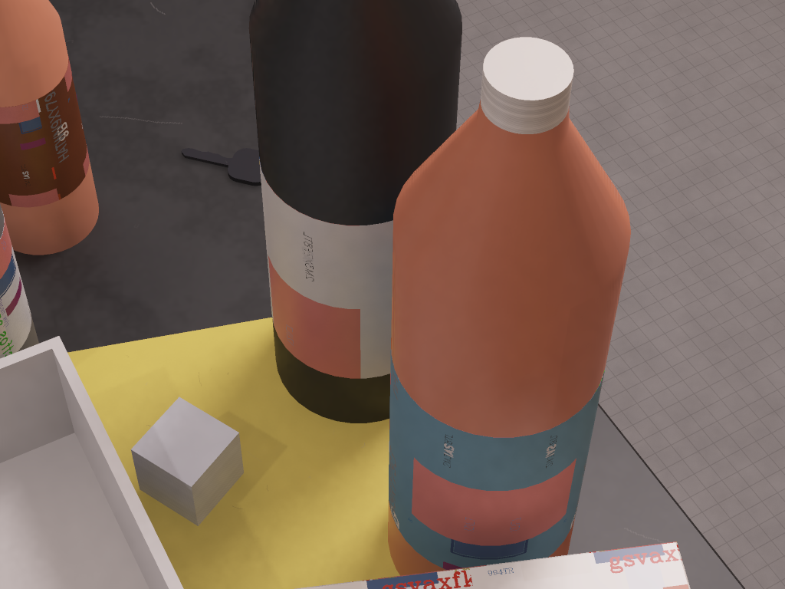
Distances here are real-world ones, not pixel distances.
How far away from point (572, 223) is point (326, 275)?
0.627 ft

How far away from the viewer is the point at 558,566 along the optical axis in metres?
0.66

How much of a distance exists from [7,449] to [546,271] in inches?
13.62

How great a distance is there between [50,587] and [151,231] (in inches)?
8.85

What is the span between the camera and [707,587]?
29.63 inches

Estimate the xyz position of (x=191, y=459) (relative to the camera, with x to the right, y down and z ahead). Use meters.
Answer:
(-0.095, 0.078, 0.750)

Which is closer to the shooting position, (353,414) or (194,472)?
(194,472)

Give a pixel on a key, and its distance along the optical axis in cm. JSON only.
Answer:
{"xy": [235, 165], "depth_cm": 91.3}

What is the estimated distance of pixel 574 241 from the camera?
55.2 cm

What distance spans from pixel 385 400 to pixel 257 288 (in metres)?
0.11

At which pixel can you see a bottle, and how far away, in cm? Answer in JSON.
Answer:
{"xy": [500, 324], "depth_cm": 56.1}

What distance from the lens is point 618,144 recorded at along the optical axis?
2058 mm

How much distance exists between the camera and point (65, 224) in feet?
2.83

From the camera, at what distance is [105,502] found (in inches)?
30.45

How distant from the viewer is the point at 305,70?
624mm

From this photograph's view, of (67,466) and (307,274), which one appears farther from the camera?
(67,466)

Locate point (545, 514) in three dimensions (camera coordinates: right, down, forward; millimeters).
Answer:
(66, 95, 679)

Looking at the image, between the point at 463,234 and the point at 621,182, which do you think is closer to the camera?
the point at 463,234

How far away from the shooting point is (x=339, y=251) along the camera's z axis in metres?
0.70
